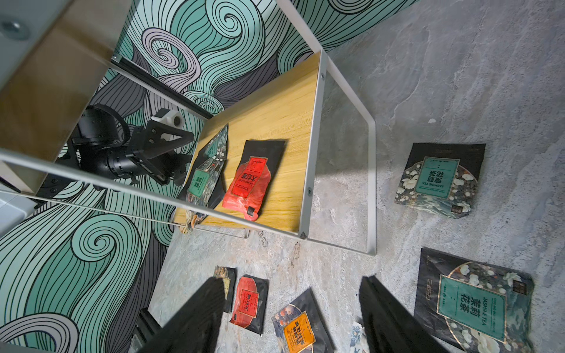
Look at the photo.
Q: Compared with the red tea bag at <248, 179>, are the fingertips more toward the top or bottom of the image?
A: bottom
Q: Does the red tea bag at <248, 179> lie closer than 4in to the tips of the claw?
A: no
